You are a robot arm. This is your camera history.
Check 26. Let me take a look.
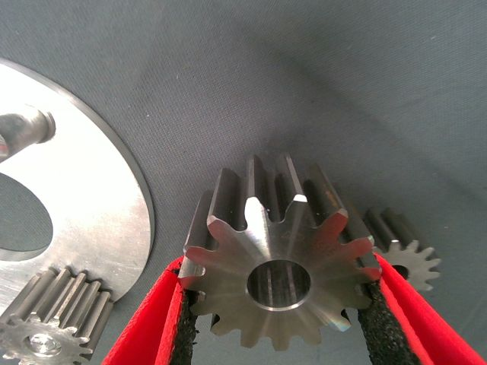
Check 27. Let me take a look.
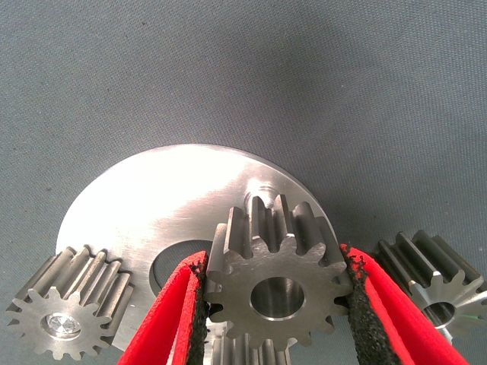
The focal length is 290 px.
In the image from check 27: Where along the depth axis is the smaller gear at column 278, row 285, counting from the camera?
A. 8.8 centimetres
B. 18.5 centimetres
A. 8.8 centimetres
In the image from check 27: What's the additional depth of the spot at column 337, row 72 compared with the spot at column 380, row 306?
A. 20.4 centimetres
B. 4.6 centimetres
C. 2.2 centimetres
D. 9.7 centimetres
B. 4.6 centimetres
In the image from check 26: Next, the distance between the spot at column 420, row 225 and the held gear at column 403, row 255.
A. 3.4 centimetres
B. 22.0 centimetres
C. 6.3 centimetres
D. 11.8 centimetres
A. 3.4 centimetres
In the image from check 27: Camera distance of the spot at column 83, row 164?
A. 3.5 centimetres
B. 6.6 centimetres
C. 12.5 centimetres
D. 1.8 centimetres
C. 12.5 centimetres
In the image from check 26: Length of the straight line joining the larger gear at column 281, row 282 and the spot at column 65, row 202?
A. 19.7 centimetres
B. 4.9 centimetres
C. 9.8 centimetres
C. 9.8 centimetres
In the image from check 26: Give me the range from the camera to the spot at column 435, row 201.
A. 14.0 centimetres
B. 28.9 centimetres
A. 14.0 centimetres
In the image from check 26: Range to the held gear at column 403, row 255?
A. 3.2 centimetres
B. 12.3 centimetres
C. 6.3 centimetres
B. 12.3 centimetres
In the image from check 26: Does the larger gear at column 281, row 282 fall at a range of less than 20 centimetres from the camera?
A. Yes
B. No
A. Yes
